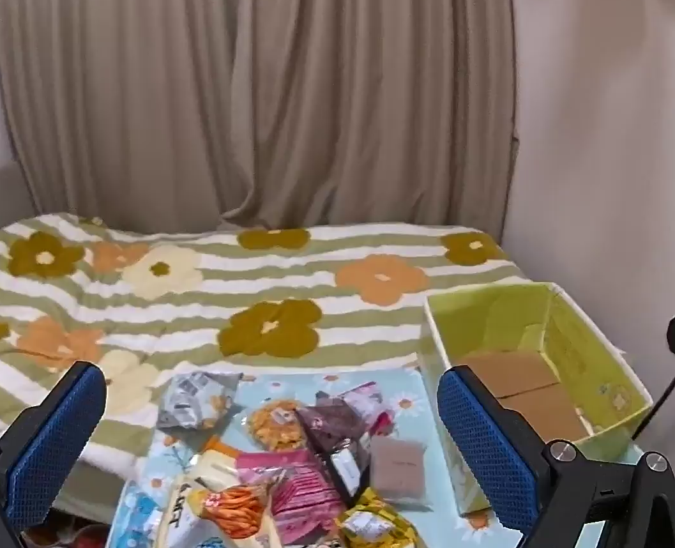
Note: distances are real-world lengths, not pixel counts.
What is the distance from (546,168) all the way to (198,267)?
1305mm

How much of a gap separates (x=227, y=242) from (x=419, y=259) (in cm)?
68.8

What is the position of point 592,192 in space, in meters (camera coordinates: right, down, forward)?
(0.827, -0.241, 1.050)

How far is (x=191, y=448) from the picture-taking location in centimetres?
47.0

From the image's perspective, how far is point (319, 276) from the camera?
1.25 m

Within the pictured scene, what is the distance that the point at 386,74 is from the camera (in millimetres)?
1398

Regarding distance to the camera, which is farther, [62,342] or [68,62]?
[68,62]

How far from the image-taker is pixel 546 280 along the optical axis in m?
1.34

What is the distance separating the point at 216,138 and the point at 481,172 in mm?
1119

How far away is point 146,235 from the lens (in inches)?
59.17

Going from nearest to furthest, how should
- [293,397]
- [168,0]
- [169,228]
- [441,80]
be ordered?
[293,397]
[168,0]
[441,80]
[169,228]

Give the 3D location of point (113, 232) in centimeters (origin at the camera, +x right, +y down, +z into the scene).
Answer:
(-96.4, -17.5, 150.2)

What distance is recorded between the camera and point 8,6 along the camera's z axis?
3.028 ft

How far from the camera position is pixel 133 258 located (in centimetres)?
130.3

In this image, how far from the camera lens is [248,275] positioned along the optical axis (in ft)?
4.07

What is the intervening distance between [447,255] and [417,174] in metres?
0.46

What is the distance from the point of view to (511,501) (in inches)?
3.05

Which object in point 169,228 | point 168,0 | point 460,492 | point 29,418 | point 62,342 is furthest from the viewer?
point 169,228

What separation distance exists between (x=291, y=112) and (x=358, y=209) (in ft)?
1.64

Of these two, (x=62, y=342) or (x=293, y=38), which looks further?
(x=293, y=38)

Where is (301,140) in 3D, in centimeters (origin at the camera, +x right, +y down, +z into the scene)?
(-13.2, -51.3, 145.5)

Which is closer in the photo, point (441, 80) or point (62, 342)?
point (62, 342)

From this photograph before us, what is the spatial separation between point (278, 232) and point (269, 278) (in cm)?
28.9
